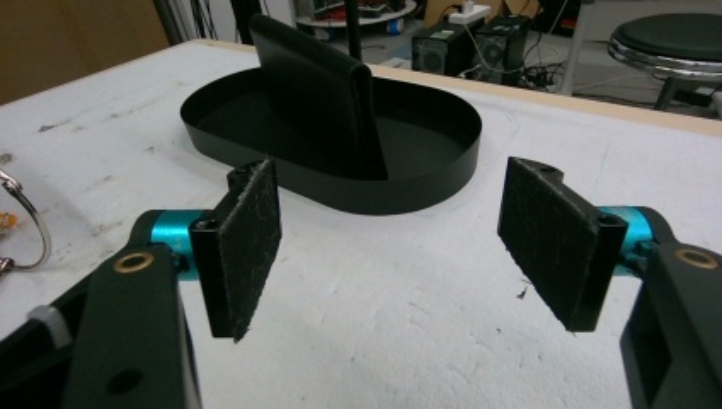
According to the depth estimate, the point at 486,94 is 393 mm from the camera.
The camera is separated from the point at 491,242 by 228 mm.
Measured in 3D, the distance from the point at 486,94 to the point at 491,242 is 223 mm.
